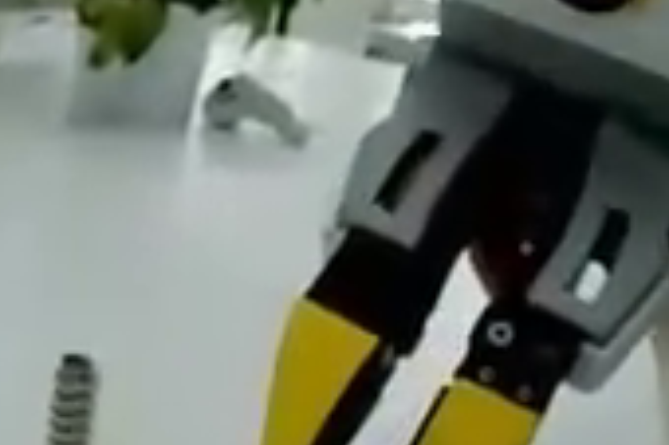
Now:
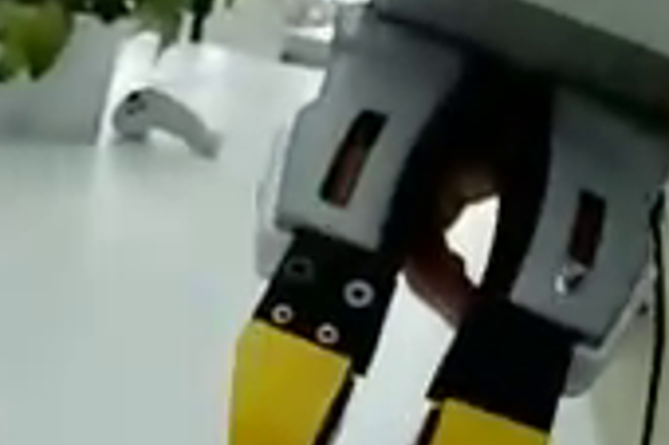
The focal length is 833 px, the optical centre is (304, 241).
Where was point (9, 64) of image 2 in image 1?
[104, 51]
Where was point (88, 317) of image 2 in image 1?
[183, 289]
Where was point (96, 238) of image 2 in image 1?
[189, 217]
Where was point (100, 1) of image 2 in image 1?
out of view
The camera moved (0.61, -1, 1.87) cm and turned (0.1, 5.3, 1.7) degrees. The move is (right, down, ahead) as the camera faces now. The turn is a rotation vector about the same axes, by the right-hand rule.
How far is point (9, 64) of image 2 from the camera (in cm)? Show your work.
In image 1: (104, 51)
Lens distortion: too large to triangulate
Depth: about 74.0 cm
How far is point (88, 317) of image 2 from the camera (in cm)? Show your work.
In image 1: (183, 289)
Lens distortion: small
Corrected for the turn = (183, 289) rotated by (-0.1, -5.3, -1.7) degrees = (105, 296)
Parallax in y = 296 - 317 = -21 px
Pixels from centre = 296 - 241 = 55 px
Depth = (focal length * move down - pixels from centre * move ahead) / parallax = (833 * (-1) - 55 * 1.87) / (-21) = (-833 - 102.85) / (-21) = -935.85 / (-21) = 44.6 cm
